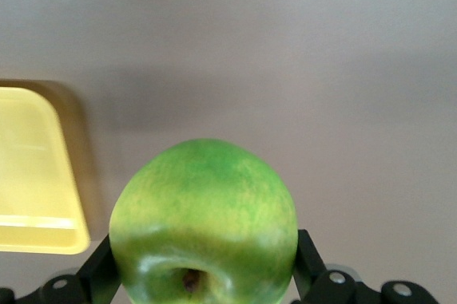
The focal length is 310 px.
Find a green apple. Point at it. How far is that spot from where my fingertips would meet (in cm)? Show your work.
Where the fingertips would meet: pixel (208, 238), depth ~ 16.4 cm
Green apple: pixel (204, 224), depth ~ 10.9 cm
Ahead = object depth - fingertip depth = 10.9 - 16.4 = -5.5 cm
Right of the fingertips ~ 0.2 cm
Down from the fingertips ~ -2.5 cm
Total distance = sqrt(ahead**2 + right**2 + down**2) = sqrt((-5.5)**2 + 0.2**2 + (-2.5)**2) = 6.0 cm
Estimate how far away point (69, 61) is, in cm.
34.8
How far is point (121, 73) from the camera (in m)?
0.353
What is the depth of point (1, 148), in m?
0.404
